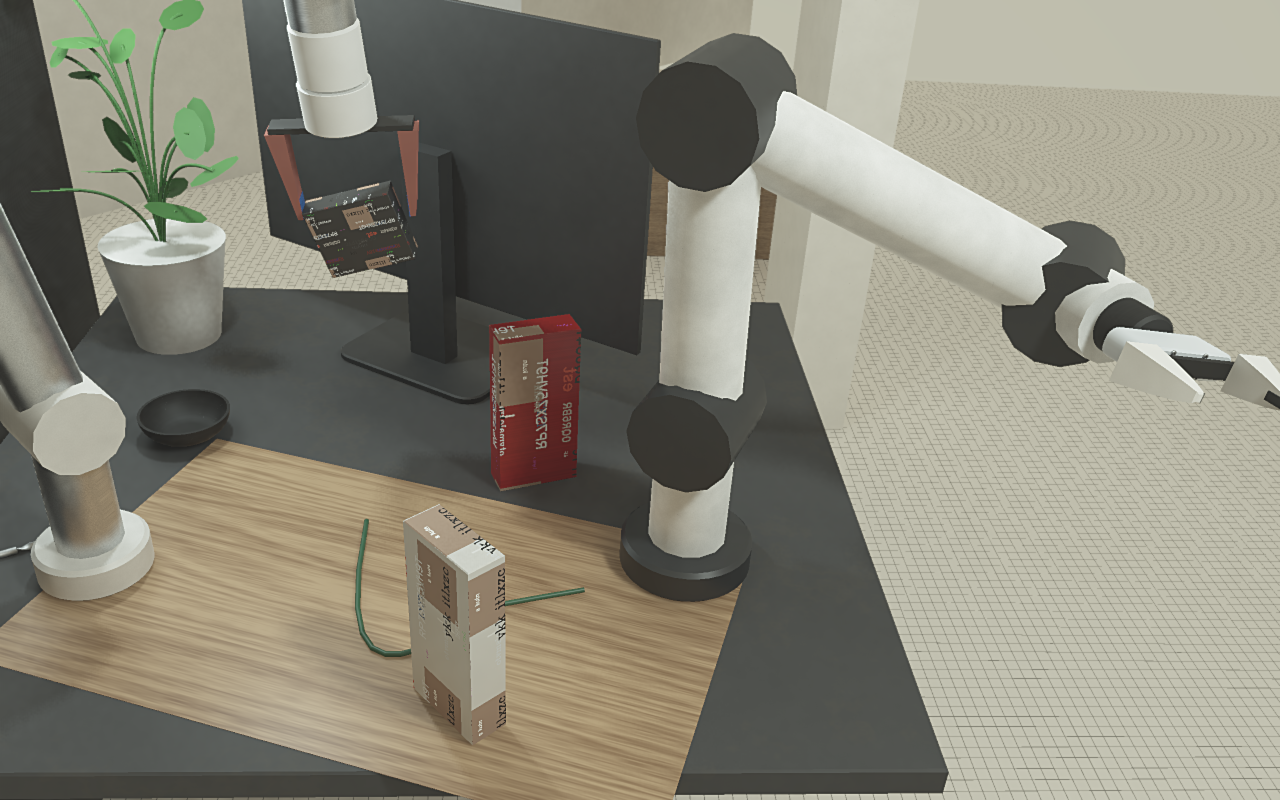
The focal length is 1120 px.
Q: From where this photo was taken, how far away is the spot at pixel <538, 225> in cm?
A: 127
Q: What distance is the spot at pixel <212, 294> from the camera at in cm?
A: 140
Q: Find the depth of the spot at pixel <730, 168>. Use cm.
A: 85
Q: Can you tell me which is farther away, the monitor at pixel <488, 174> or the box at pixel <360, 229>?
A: monitor
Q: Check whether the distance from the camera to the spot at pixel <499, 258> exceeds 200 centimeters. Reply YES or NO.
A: NO
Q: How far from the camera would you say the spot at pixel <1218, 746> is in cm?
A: 187
